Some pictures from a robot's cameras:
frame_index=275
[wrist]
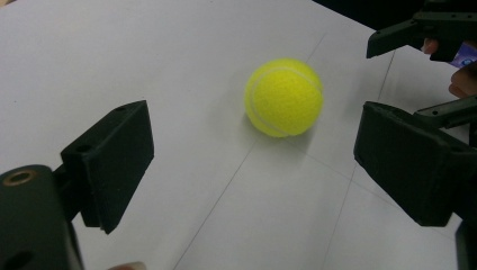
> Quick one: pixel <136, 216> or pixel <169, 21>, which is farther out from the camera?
pixel <169, 21>
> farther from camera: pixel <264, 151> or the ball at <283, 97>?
pixel <264, 151>
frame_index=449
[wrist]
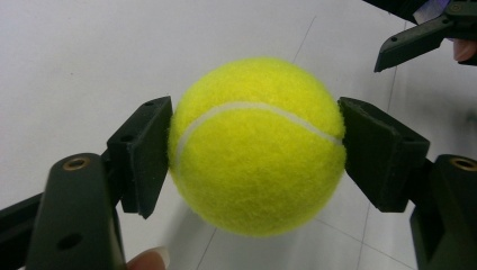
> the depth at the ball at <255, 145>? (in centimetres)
approx. 8.1 centimeters
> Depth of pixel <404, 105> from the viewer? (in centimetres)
approx. 22.5 centimeters
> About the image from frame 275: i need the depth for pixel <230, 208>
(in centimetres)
approx. 19.2 centimeters
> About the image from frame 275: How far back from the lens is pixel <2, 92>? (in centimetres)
approx. 20.5 centimeters
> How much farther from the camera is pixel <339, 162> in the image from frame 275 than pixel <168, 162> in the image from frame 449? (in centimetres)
13.1 centimeters
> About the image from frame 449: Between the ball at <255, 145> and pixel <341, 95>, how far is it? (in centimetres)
approx. 16.4 centimeters
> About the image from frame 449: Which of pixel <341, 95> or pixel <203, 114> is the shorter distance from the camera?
pixel <203, 114>
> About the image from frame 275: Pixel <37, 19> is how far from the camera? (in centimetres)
approx. 25.2 centimeters
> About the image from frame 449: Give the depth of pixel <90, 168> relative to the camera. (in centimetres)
approx. 7.1 centimeters
